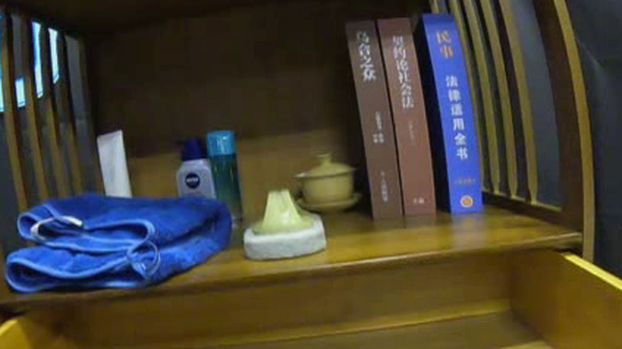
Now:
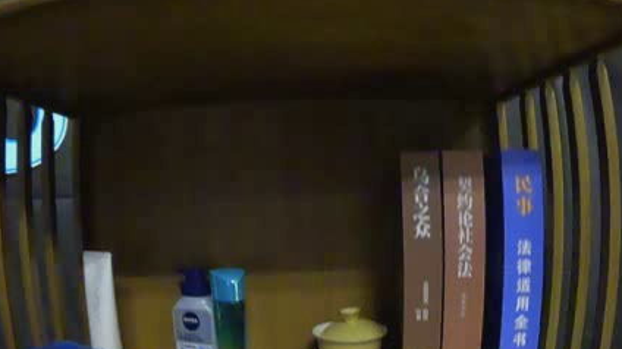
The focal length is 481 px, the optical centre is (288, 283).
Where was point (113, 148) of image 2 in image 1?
[114, 59]
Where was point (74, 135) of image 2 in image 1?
[81, 52]
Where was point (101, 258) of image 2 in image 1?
[114, 137]
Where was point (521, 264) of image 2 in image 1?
[451, 94]
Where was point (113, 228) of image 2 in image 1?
[118, 121]
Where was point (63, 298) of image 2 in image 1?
[84, 176]
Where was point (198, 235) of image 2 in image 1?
[191, 118]
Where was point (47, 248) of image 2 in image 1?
[69, 135]
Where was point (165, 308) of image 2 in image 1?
[169, 176]
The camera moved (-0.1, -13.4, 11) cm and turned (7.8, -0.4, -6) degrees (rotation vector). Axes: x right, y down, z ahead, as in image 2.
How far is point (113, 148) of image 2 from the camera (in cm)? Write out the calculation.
Same point in image 1: (114, 59)
Lens distortion: too large to triangulate
Depth by eye ≈ 57.2 cm
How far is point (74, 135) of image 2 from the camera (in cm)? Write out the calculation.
Same point in image 1: (81, 52)
Lens distortion: too large to triangulate
Depth by eye ≈ 53.8 cm
